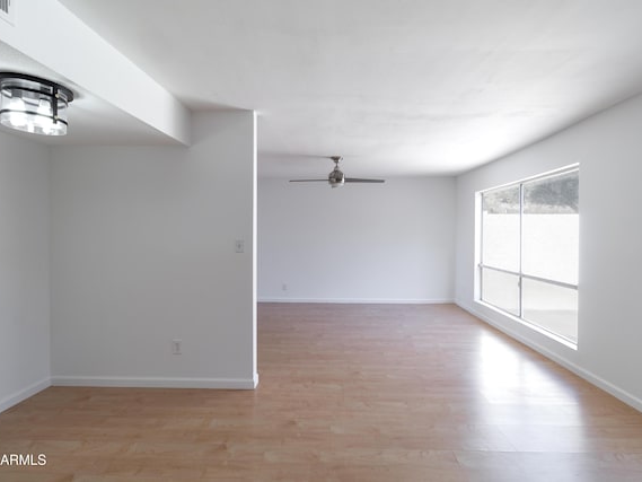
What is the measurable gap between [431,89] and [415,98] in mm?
188

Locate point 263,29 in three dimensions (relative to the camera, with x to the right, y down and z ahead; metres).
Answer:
(-0.30, -1.11, 1.78)

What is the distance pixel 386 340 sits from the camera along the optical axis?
14.7 ft

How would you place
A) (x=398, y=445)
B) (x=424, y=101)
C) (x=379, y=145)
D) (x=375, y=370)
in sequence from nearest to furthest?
(x=398, y=445) < (x=424, y=101) < (x=375, y=370) < (x=379, y=145)

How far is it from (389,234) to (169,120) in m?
4.90

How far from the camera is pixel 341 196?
6.77 metres

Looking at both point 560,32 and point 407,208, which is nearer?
point 560,32

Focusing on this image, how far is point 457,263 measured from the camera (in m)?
6.61

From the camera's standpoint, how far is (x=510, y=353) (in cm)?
396

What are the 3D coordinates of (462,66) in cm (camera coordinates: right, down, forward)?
(90, -112, 214)

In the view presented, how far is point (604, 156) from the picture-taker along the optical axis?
301cm

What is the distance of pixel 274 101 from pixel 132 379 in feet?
9.13

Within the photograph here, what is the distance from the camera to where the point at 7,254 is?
2725 mm

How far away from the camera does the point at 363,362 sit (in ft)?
12.1

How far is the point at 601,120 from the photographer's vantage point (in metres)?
3.01

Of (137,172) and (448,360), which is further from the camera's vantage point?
(448,360)

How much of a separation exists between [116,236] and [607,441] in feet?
13.6

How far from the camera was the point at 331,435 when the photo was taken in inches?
93.4

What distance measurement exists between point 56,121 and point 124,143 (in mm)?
1184

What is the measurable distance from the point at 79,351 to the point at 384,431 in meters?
2.77

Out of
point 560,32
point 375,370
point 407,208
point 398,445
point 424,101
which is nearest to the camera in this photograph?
point 560,32

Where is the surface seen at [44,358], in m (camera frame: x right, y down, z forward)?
(-2.48, 1.05, 3.06)

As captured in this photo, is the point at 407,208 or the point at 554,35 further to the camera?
the point at 407,208
